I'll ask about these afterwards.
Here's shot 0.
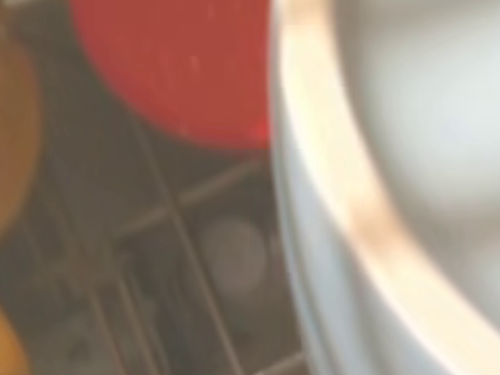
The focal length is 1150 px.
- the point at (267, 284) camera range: 340 millimeters.
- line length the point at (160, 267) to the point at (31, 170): 48 millimeters.
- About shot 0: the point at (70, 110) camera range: 351 millimeters.
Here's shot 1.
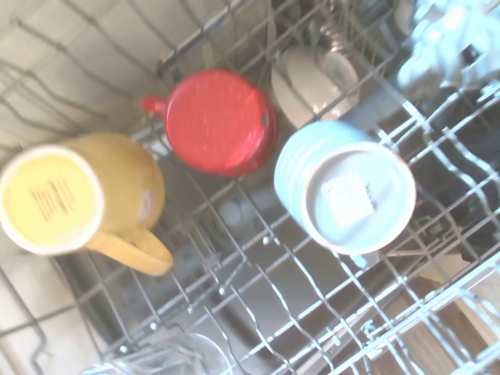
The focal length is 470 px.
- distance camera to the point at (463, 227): 406 millimeters.
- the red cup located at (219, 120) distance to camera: 353 millimeters.
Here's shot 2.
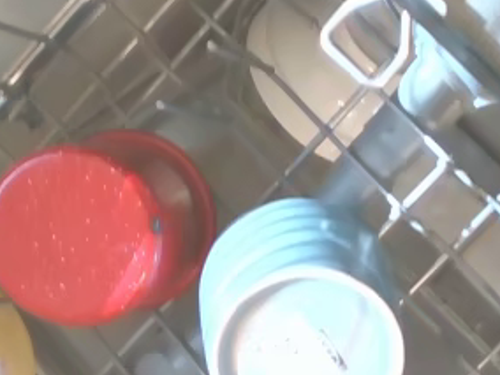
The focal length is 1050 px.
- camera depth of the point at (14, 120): 567 millimeters.
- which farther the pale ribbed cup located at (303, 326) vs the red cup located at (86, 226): The red cup.
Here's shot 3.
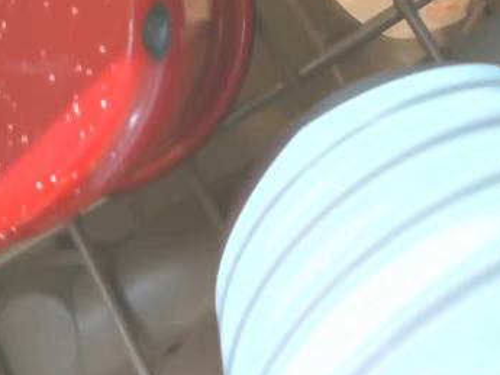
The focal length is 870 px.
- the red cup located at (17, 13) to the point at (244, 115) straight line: 87 millimeters.
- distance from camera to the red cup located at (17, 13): 132 millimeters.
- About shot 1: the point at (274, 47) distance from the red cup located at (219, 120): 133 millimeters.
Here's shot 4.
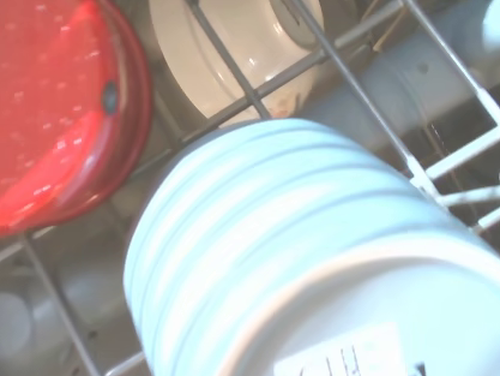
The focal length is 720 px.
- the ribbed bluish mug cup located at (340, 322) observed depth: 135 millimeters.
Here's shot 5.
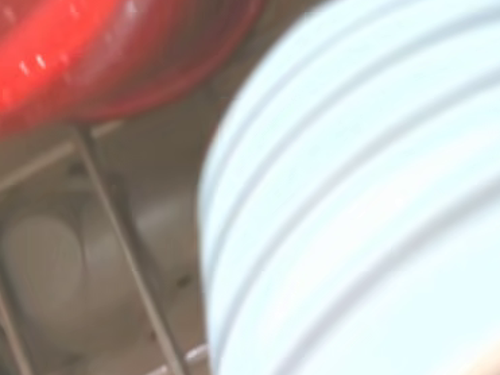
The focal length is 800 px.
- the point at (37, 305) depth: 194 millimeters.
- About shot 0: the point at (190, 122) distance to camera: 258 millimeters.
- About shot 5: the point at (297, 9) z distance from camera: 186 millimeters.
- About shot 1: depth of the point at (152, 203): 406 millimeters.
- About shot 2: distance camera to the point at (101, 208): 460 millimeters.
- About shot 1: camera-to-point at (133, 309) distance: 441 millimeters.
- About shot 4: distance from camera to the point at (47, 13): 177 millimeters.
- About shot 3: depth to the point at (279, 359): 103 millimeters.
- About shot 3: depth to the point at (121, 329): 208 millimeters.
